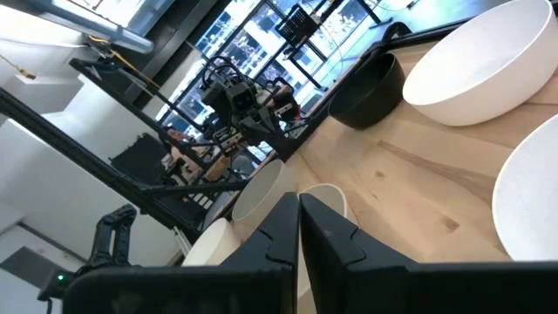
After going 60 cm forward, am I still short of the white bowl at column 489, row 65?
no

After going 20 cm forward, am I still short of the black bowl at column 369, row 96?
yes

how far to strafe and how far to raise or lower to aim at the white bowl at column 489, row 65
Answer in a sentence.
To center the white bowl at column 489, row 65 on the tool axis, the gripper moves 26.8 cm right and 3.7 cm up.

